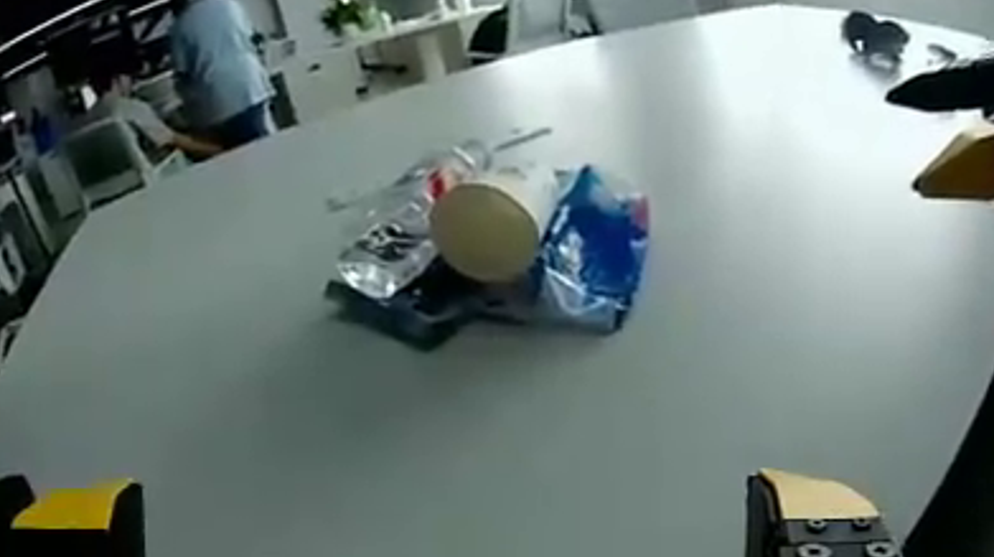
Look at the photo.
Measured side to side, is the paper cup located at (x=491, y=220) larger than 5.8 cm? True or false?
true

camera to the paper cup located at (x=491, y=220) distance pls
Approximately 12.7 in.

